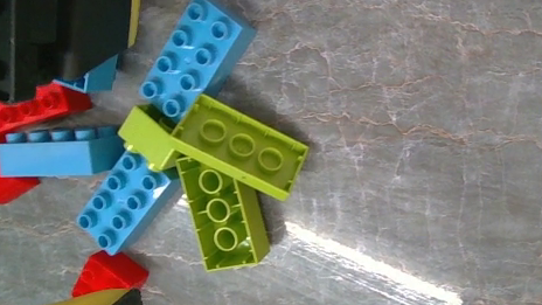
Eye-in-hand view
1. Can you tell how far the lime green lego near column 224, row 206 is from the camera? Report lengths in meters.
0.254 m.
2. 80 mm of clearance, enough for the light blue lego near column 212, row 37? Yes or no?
Yes.
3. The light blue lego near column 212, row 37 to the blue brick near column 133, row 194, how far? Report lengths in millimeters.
98 mm.
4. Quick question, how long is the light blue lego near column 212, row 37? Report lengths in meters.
0.063 m.
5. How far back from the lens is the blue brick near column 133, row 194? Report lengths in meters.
0.253 m.
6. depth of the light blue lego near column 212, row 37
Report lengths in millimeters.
234 mm.
